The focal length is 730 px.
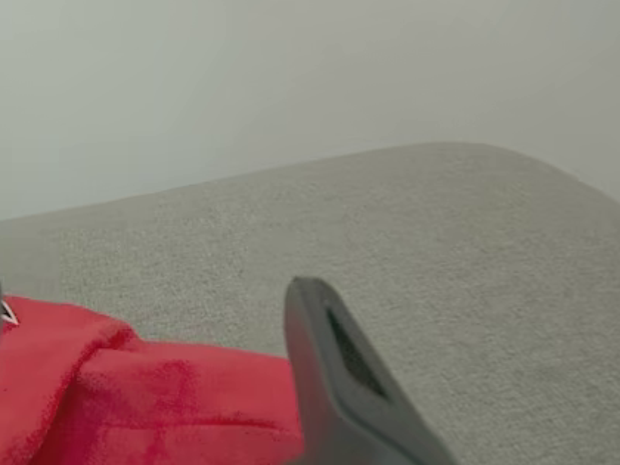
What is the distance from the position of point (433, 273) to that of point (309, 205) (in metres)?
0.081

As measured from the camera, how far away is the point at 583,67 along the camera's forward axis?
0.709 metres

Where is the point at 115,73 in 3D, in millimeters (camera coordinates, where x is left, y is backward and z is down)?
(147, -535, -122)

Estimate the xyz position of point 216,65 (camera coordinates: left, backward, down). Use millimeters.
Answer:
(74, -571, -132)

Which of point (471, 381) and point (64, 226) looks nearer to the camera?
point (471, 381)

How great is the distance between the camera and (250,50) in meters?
0.576

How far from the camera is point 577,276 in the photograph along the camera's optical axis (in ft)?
1.046

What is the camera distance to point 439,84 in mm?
658

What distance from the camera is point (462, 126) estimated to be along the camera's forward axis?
68.7 centimetres

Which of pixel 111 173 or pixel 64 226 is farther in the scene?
pixel 111 173

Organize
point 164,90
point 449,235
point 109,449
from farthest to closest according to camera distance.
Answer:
point 164,90
point 449,235
point 109,449

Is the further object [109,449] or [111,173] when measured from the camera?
[111,173]

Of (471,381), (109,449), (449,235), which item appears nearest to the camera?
(109,449)

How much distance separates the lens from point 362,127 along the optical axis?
65.0cm

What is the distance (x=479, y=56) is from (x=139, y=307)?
0.458 metres

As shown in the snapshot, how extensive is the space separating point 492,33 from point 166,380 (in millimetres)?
533

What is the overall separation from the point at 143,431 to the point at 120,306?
104 mm

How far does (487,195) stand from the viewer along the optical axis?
38.3cm

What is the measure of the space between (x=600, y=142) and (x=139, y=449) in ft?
2.169

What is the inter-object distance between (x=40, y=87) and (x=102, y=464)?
0.388m

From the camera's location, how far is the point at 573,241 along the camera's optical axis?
0.344 metres

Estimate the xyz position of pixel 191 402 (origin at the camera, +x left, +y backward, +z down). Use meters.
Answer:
(0.033, -0.203, 0.047)

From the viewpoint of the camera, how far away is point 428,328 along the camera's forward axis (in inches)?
11.28
